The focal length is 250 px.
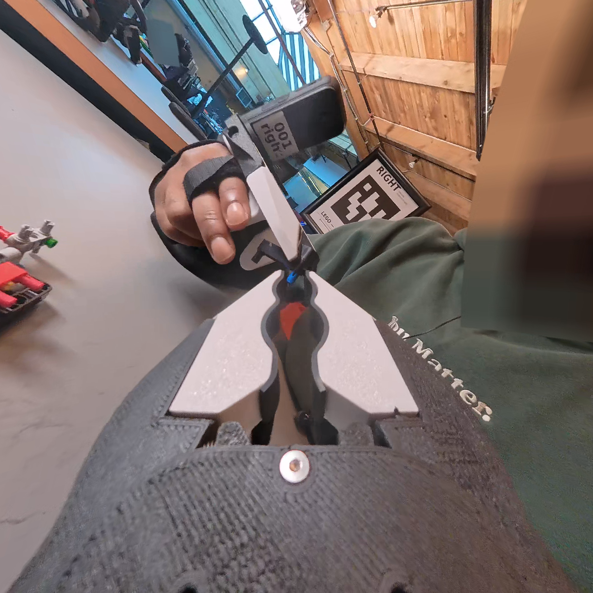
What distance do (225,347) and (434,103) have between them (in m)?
5.152

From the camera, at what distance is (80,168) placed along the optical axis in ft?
0.898

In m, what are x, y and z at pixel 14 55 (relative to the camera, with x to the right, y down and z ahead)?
(-0.376, -0.322, 0.332)

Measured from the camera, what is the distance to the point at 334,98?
0.206 m

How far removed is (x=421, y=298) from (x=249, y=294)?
25.3 centimetres

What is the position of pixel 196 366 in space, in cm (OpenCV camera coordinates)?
(-3.0, 2.1, 7.6)

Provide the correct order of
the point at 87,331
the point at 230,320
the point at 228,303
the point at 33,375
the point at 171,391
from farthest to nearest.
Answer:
the point at 228,303 → the point at 87,331 → the point at 33,375 → the point at 230,320 → the point at 171,391

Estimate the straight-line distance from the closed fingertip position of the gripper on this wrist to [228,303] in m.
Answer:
0.198

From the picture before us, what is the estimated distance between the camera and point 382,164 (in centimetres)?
75.8

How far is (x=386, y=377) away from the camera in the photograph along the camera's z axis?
7.3 cm

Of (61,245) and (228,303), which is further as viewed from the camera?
(228,303)

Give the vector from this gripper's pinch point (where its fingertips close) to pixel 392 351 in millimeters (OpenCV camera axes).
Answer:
(32, 33, -71)

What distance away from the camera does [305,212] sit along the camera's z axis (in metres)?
0.823

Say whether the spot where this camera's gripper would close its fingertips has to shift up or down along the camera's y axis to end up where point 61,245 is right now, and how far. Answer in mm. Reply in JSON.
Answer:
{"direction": "up", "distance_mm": 23}

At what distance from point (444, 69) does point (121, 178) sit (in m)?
4.292

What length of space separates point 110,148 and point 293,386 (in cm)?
43.2

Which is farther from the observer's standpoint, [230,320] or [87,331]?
[87,331]

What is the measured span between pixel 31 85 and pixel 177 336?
39.6cm

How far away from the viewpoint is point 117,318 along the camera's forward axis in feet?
0.581

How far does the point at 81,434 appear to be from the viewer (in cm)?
11.8

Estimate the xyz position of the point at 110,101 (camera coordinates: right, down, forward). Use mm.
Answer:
(-345, -361, 460)

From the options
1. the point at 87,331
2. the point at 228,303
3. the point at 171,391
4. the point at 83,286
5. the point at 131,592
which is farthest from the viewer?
the point at 228,303

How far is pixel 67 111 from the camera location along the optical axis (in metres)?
0.341

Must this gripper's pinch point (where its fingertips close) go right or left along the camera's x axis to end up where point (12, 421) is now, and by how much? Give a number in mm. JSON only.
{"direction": "left", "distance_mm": 118}

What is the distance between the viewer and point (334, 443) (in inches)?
9.68

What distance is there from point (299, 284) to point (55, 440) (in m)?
0.263
